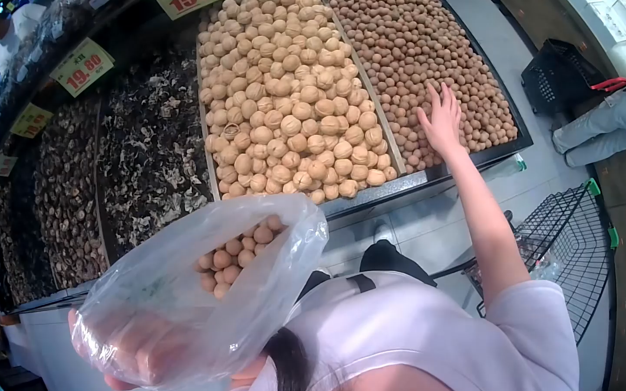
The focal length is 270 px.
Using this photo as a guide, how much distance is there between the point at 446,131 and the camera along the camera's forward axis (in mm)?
464

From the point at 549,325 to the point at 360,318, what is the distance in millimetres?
195

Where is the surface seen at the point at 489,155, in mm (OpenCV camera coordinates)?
(417, -98, 531)

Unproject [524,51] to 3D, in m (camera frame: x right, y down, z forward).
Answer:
(1.473, -1.050, 1.237)

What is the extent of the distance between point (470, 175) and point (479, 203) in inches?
2.38

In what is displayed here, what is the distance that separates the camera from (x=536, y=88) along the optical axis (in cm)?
116.8

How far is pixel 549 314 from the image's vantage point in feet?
0.53

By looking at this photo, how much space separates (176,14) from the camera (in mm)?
535

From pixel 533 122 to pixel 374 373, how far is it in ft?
6.26

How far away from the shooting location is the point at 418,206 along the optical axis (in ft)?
4.34

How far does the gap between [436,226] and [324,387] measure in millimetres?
1261

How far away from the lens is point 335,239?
1343mm

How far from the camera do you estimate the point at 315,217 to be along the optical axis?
0.27 meters

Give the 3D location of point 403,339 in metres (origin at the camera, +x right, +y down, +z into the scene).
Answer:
(0.081, 0.134, 0.210)

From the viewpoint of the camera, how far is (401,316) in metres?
0.24

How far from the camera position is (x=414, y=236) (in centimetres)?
129.4

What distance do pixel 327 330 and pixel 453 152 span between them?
0.38 meters
